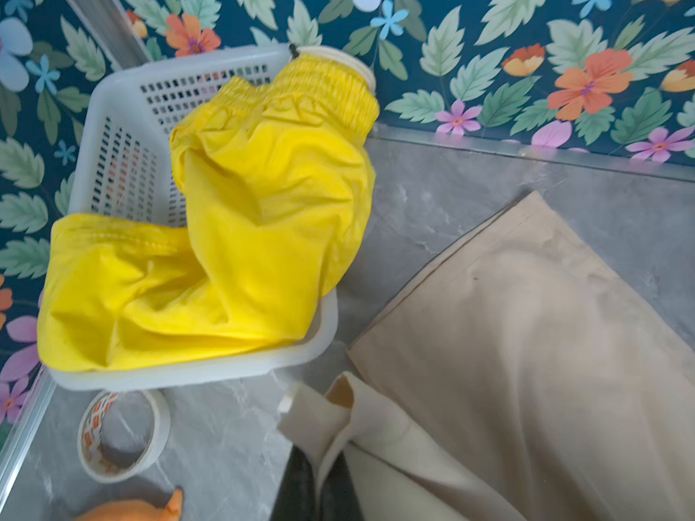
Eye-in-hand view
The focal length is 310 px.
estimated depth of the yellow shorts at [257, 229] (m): 0.243
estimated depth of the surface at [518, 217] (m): 0.417
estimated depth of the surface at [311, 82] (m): 0.314
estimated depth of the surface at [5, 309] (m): 0.345
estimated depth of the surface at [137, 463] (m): 0.298
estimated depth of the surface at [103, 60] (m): 0.424
